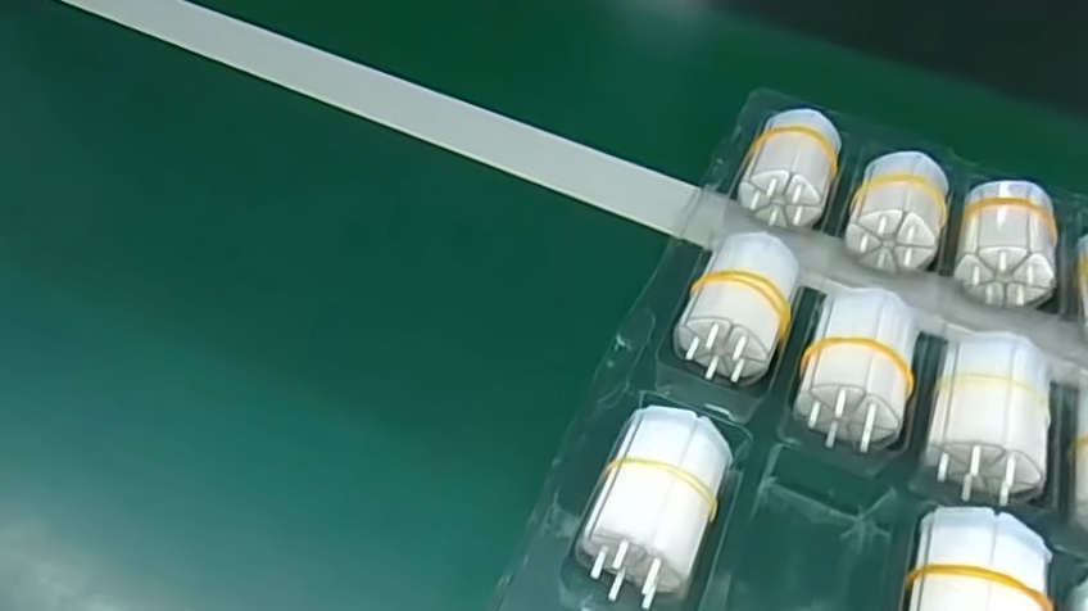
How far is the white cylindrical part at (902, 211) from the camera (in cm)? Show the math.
Endpoints: (896, 151), (896, 272)
True span ≈ 5.7 cm
Apparent span = 272 - 151 = 121 px
Focal length ≈ 790 px
Distance = focal length · true span / apparent span = 790 · 5.7 / 121 = 37.2 cm
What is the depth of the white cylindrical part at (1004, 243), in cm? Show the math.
Endpoints: (1006, 179), (1007, 307)
True span ≈ 5.9 cm
Apparent span = √((1007 - 1006)² + (307 - 179)²) = 128 px
Distance = focal length · true span / apparent span = 790 · 5.9 / 128 = 36.4 cm
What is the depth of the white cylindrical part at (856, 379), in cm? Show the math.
Endpoints: (861, 288), (861, 452)
True span ≈ 6.5 cm
Apparent span = 452 - 288 = 164 px
Distance = focal length · true span / apparent span = 790 · 6.5 / 164 = 31.3 cm
